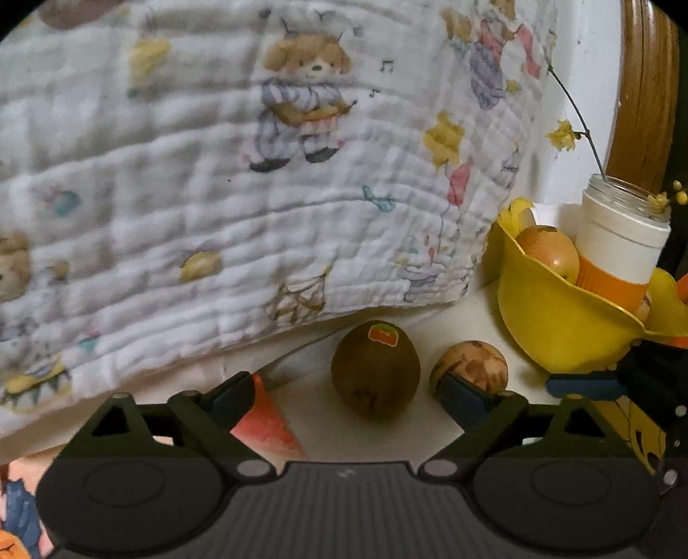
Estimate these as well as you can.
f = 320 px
Please estimate how far the apple at <548, 250> lies from the spot at <510, 82>. Report lengths in centimeters. Leave out the unit.
12.3
Ranking the spot at <382, 29> and the apple at <548, 250> by distance from the camera, which comes out farther?
apple at <548, 250>
What's the camera's distance to the spot at <557, 280>? Report lengths in centimeters. Leave out the unit.
17.2
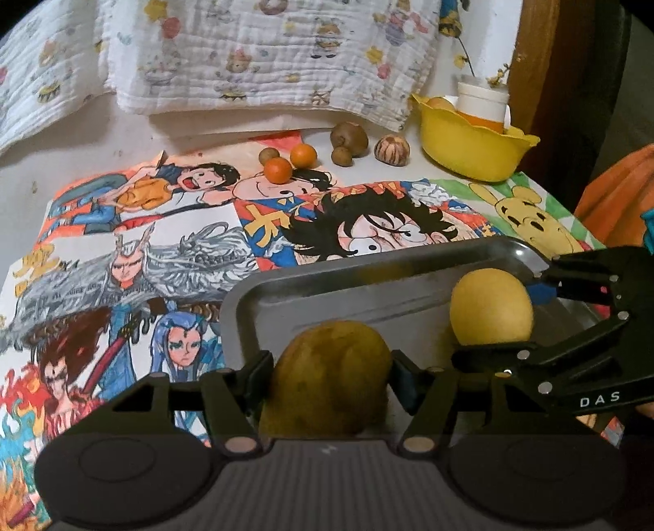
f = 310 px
Please estimate how far the yellow bowl at <470, 143> lies from the spot at <82, 286>. Report lengths in centimeters. Leave out the unit.
48.3
Ranking the steel tray at <245, 294> and the brownish-yellow fruit at <331, 376> by distance from the camera, which comes out farther?
steel tray
What's the camera's distance to the spot at <480, 123>? Report lengths in centimeters. Leave out the unit.
36.8
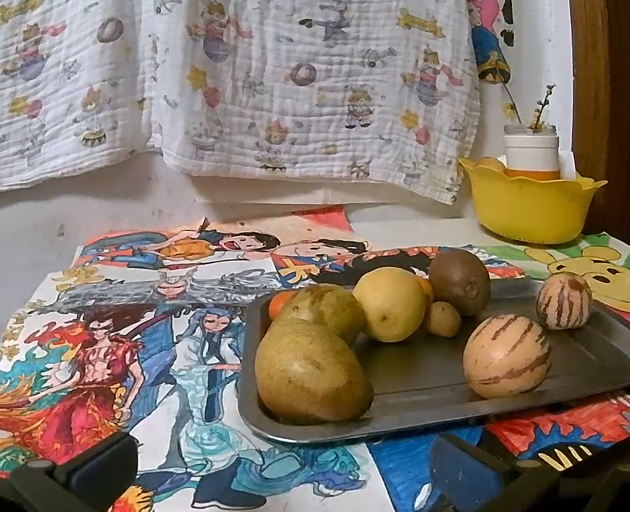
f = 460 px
Please estimate how far the printed cloth at <155, 52> lies from the yellow lemon at <388, 305>. Report lengths in centimeters. Leave out the unit.
45.0
Ranking the small kiwi at <442, 319> and the table at <105, 390> by distance from the camera, which comes out farther?
small kiwi
What's the camera's distance to the brown kiwi at <459, 273>? Report lengths in centimeters. Leave out the unit.
35.8
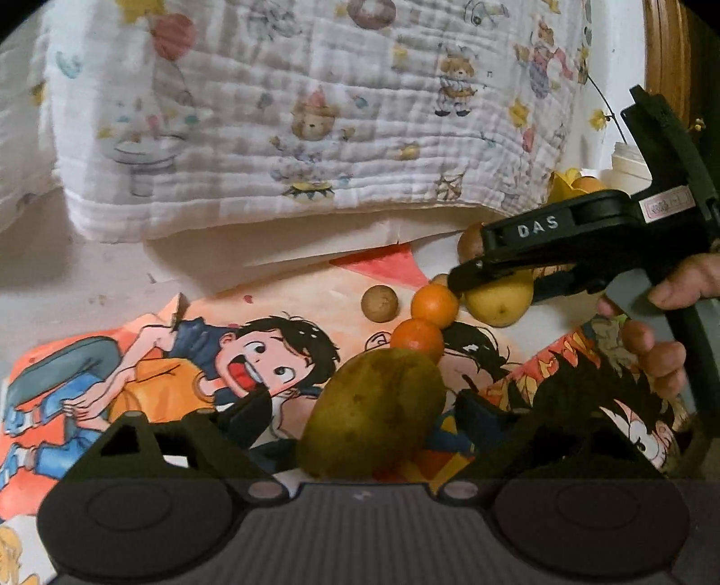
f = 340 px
Please estimate how far the white jar at <630, 164> lies from the small brown round fruit at <379, 303>. Report lengths in centimeters. Leave out the unit.
31.1
Ranking the yellow fruit at <497, 304> and the green-brown pear at <374, 412> by distance from the camera, which comes out farther?
yellow fruit
What's the camera's distance to the cartoon mat at <180, 360>? Report lengths in centimeters. Leave out the unit.
19.5
